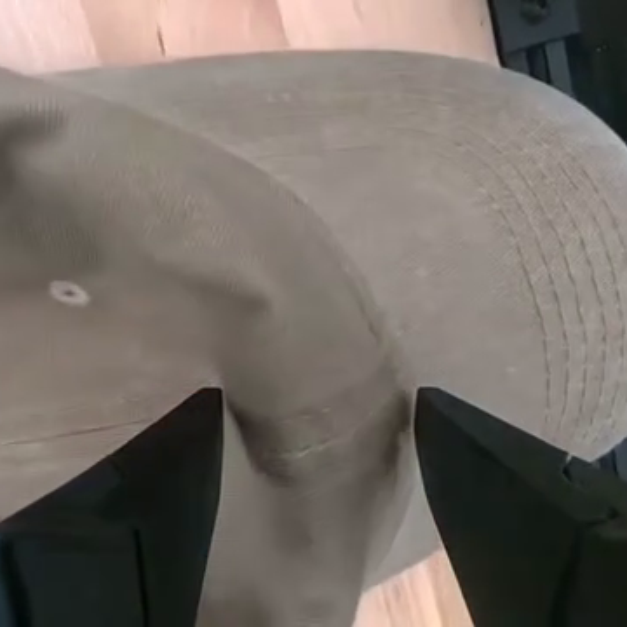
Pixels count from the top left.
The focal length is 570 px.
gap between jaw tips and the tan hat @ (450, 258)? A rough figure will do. 64 mm
